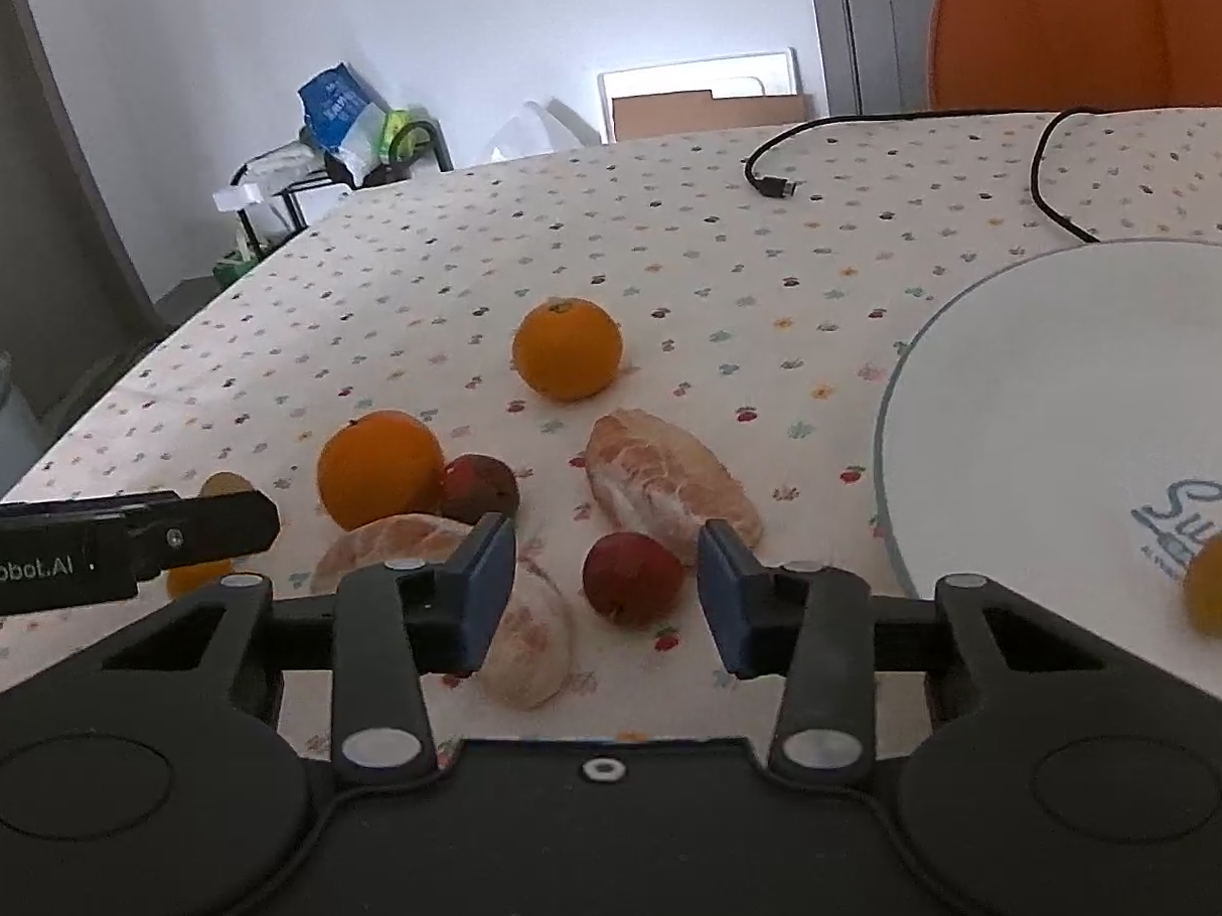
Q1. Depth reading at the small red fruit?
A1. 7.1 inches

Q2. Quick one: is the small red fruit under 0.47 inches wide?
A2. no

